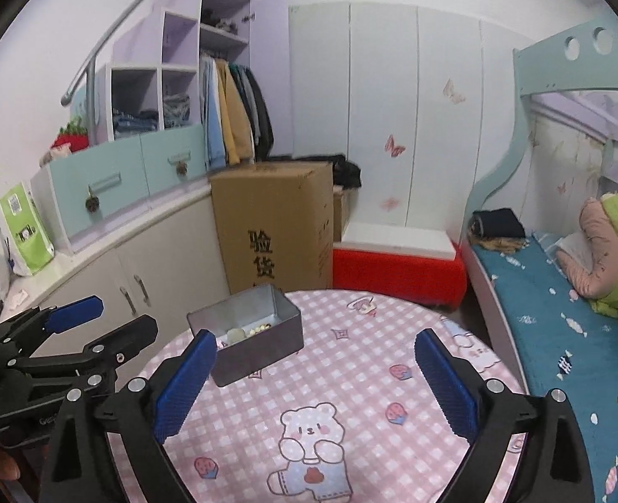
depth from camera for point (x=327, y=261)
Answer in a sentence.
The z-distance from the camera to point (x=327, y=261) is 1211 millimeters.
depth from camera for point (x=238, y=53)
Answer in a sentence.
The z-distance from the camera to point (x=238, y=53) is 1233 millimeters.
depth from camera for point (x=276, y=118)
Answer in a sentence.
The z-distance from the camera to point (x=276, y=118) is 1416 millimeters.
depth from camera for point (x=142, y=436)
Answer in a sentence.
The z-distance from the camera to point (x=142, y=436) is 45 millimeters.
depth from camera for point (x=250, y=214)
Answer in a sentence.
The z-distance from the camera to point (x=250, y=214) is 1000 millimeters.
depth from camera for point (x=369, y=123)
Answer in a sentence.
The z-distance from the camera to point (x=369, y=123) is 1350 millimeters.
